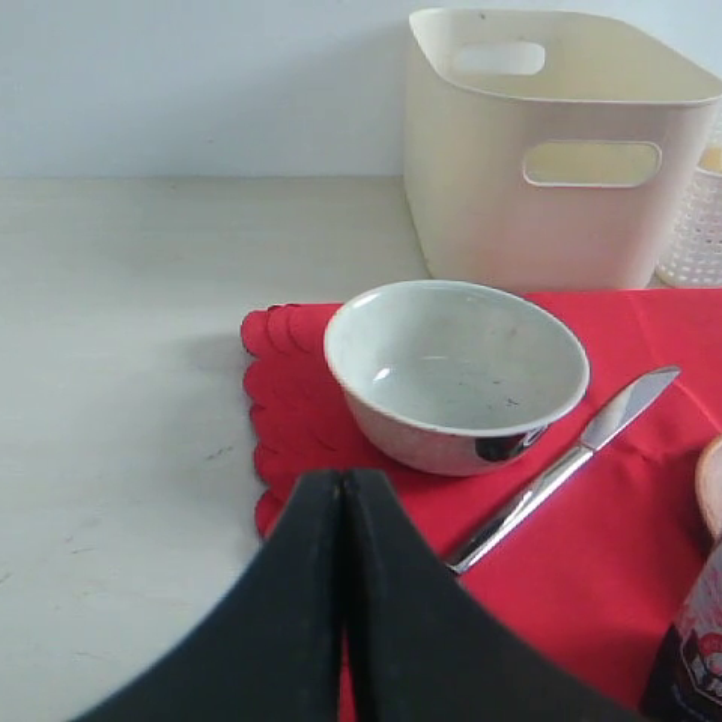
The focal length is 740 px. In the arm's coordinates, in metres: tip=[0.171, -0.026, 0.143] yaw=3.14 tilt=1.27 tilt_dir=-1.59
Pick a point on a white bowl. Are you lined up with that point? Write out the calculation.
White bowl: pixel (458, 370)
Spot straight below the gripper: below the image
Offset right in the image ≈ 0.076 m
Offset up in the image ≈ 0.231 m
Image right, in the arm's axes = (cos(yaw), sin(yaw)) = (cos(3.14), sin(3.14)) = (-1.000, 0.002)
Image up, in the arm's axes = (-sin(yaw), cos(yaw)) = (-0.002, -1.000)
Move = offset right · image right + offset up · image up = 0.076 · (-1.000, 0.002) + 0.231 · (-0.002, -1.000) = (-0.076, -0.231) m
New position = tip + move = (0.171, -0.026) + (-0.076, -0.231) = (0.095, -0.257) m
Distance to move = √((-0.076)² + (-0.231)²) = 0.243 m
Lined up (within 0.02 m)? 0.243 ≥ 0.02, so no
